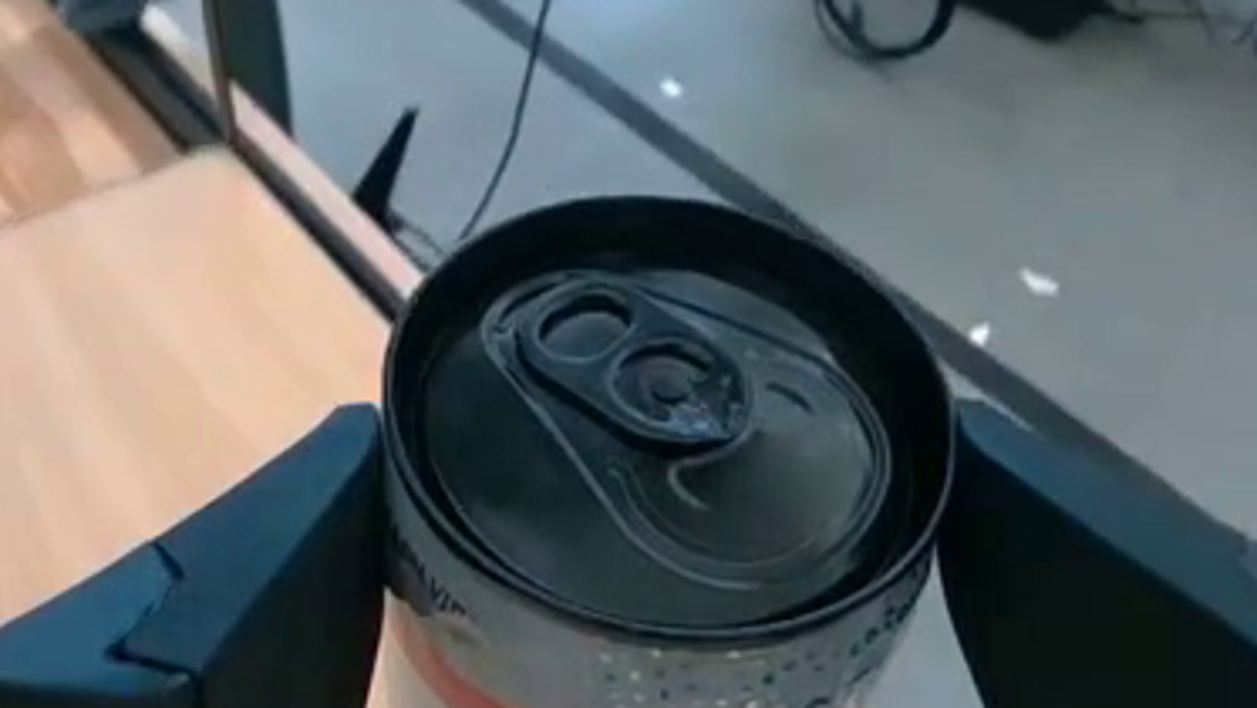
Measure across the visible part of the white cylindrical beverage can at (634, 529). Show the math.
Physical size ≈ 4.6 cm
Opposite edges: (392, 529), (935, 529)
Apparent size = 935 - 392 = 543 px
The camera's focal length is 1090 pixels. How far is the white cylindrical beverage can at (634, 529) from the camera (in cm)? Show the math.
Distance from the camera = focal length · physical size / apparent size = 1090 · 4.6 / 543 = 9.2 cm
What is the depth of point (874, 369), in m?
0.107
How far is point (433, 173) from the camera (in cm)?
178.9
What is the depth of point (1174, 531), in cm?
7.6
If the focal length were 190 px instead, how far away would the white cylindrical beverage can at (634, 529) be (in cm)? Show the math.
Distance from the camera = focal length · physical size / apparent size = 190 · 4.6 / 543 = 1.6 cm
